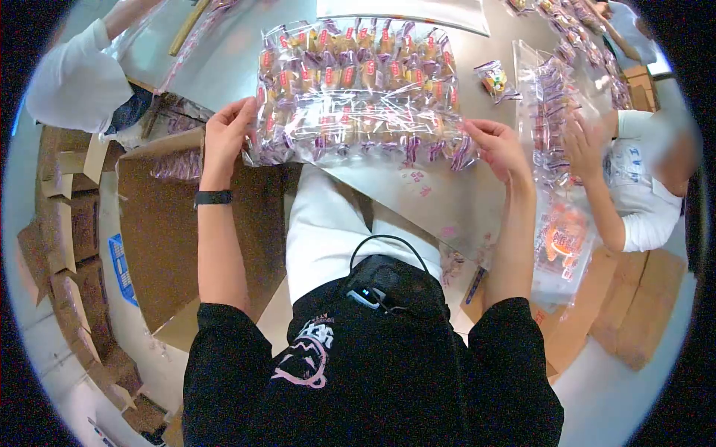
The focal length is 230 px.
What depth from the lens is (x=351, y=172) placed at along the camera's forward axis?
1.268 feet

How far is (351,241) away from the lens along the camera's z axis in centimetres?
47.7

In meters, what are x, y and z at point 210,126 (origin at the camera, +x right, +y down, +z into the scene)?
(-0.213, -0.141, 0.272)

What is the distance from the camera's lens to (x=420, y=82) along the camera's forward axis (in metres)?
0.29

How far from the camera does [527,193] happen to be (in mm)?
262

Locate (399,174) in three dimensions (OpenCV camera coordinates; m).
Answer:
(0.078, -0.081, 0.384)

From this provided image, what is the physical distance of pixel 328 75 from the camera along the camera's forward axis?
0.29m

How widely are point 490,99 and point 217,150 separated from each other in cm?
50.5

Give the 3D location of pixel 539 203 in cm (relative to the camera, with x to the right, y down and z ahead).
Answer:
(41.9, -4.1, 39.0)

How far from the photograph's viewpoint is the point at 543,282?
42.7cm

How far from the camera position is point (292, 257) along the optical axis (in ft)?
1.60

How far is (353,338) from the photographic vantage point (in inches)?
12.88

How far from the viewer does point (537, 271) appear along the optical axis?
1.370 ft
